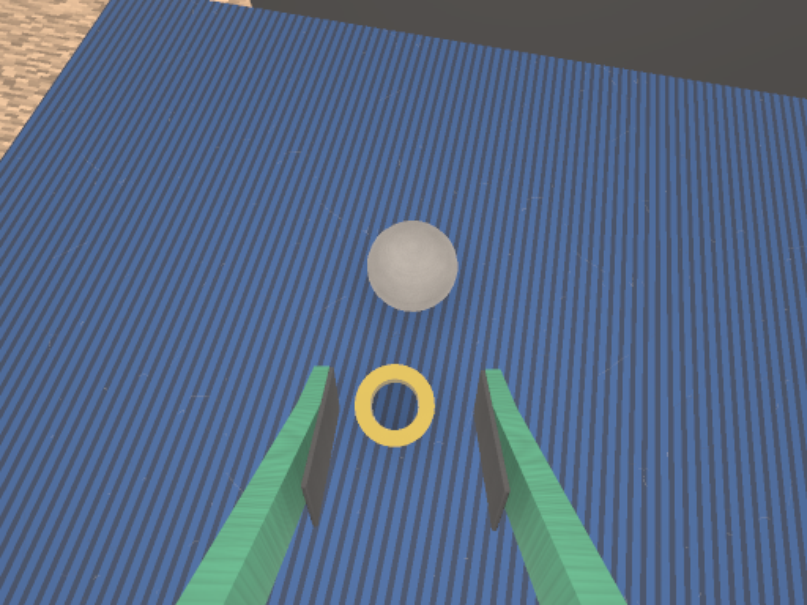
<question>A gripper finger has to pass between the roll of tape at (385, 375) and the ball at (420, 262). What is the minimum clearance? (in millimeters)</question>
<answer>36 millimeters</answer>
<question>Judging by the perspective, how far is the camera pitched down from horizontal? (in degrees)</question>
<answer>71°</answer>
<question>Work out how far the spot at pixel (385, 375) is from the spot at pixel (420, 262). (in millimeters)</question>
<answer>79 millimeters</answer>
